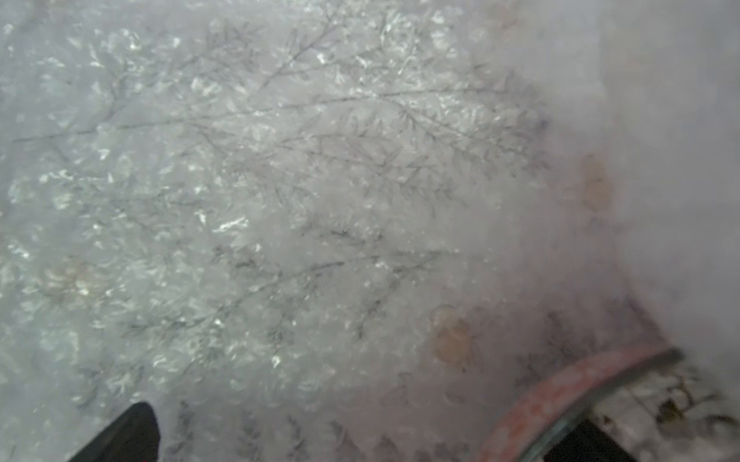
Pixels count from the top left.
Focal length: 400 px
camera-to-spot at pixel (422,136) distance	12 centimeters.
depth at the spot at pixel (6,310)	11 centimeters.
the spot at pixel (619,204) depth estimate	13 centimeters.
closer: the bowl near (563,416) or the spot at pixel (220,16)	The bowl near (563,416).
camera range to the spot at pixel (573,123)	12 centimeters.
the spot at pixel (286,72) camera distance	11 centimeters.
